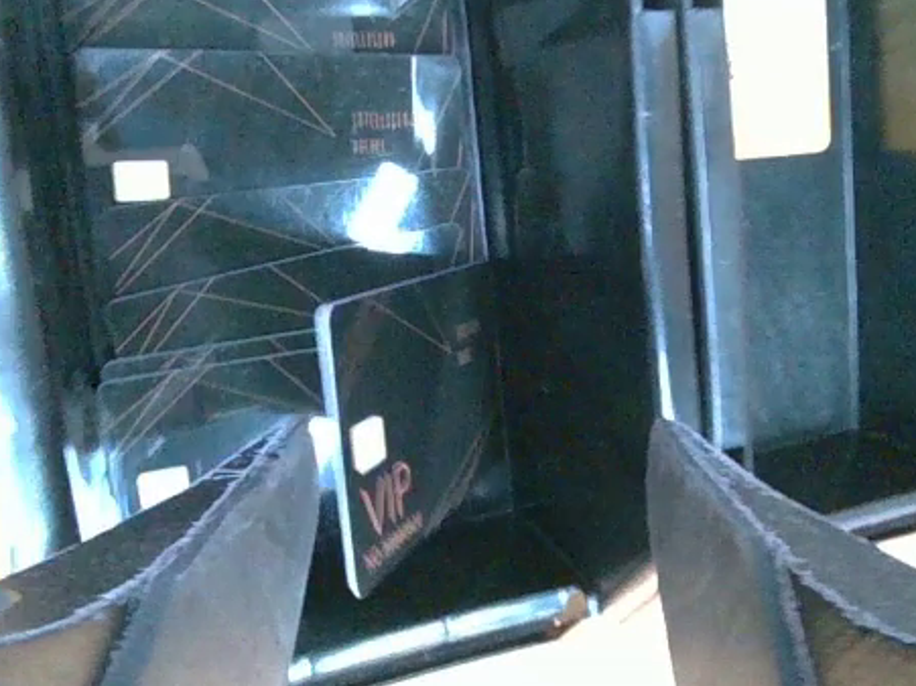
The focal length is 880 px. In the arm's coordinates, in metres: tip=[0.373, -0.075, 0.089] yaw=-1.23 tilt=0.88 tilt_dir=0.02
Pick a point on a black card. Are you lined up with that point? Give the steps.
Black card: pixel (236, 5)
Going straight down, the gripper lands at: (406, 398)
Gap right in the picture: about -0.034 m
Gap up in the picture: about 0.086 m
Picture right, in the arm's axes = (cos(yaw), sin(yaw)) = (cos(-1.23), sin(-1.23)) = (0.334, -0.942)
Picture up, in the arm's axes = (-sin(yaw), cos(yaw)) = (0.942, 0.334)
Move = gap right * picture right + gap up * picture up = -0.034 * (0.334, -0.942) + 0.086 * (0.942, 0.334) = (0.070, 0.061) m
New position = tip + move = (0.373, -0.075) + (0.070, 0.061) = (0.443, -0.014) m
Length of the move = sqrt(0.070^2 + 0.061^2) = 0.093 m
Lined up (within 0.02 m)? 0.093 >= 0.02, so no
